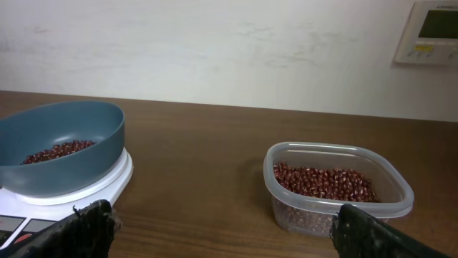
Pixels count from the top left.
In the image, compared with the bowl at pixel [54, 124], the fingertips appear lower.
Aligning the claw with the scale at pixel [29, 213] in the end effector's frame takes 236 millimeters to the left and 136 millimeters down.
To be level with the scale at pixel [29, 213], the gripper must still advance 134 millimeters.
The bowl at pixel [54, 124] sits 382 millimeters from the gripper's fingertips.
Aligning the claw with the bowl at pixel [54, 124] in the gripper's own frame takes 273 millimeters to the left and 73 millimeters down.
